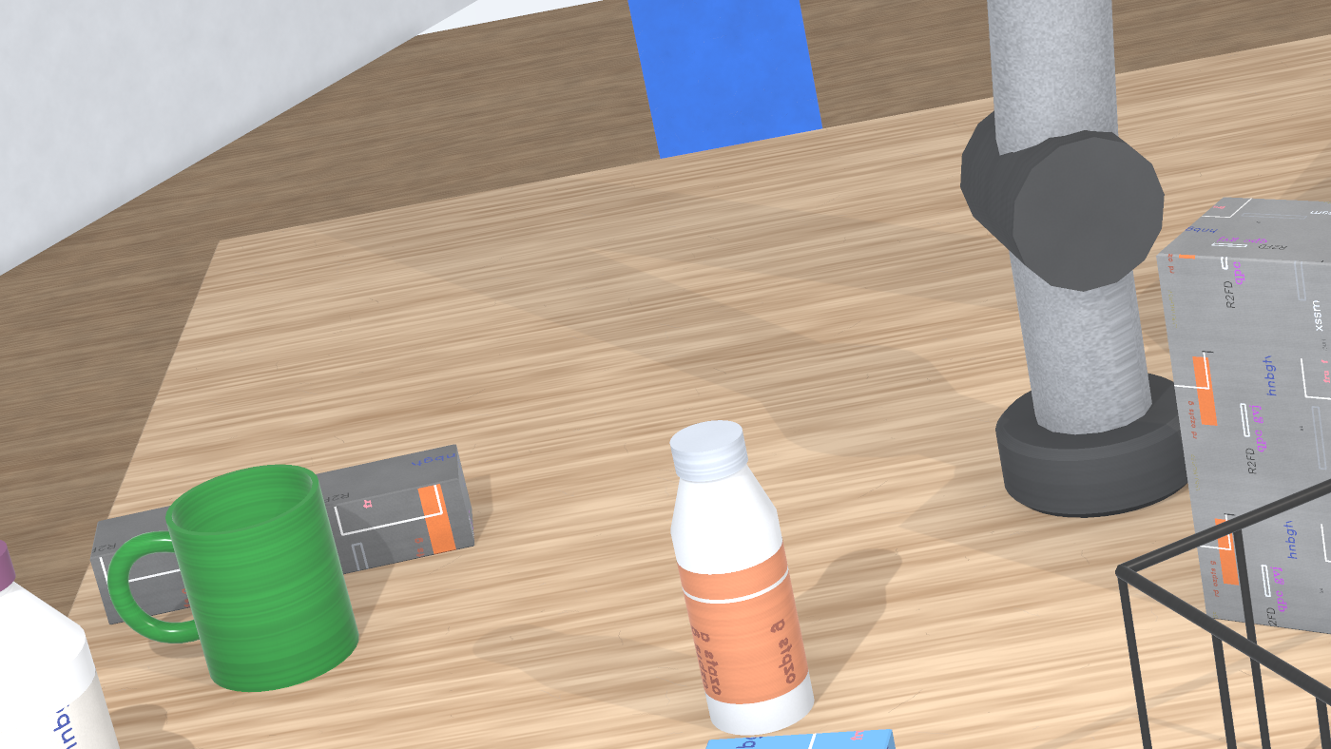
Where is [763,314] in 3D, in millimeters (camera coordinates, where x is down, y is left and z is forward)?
(-34, -55, 1677)

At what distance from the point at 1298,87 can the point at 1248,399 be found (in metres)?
0.697

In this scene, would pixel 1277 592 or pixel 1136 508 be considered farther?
pixel 1136 508

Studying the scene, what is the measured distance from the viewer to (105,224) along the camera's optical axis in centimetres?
497.9

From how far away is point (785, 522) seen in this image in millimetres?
1424

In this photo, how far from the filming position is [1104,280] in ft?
4.353

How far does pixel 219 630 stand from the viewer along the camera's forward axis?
4.464ft

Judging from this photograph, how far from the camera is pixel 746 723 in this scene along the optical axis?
1241 mm

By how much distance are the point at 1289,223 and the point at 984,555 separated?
0.235 metres

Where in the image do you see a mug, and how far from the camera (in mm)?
(250,579), 1345 mm

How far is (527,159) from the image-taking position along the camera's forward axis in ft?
15.953

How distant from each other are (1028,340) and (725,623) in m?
0.233

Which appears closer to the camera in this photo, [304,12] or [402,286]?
[402,286]

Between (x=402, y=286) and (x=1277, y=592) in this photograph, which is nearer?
(x=1277, y=592)

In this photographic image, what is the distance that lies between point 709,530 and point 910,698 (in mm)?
116

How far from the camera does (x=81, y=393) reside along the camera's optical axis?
4259 millimetres

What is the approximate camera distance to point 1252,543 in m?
1.229

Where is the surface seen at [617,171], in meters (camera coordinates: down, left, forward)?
(-0.133, 0.031, 1.961)
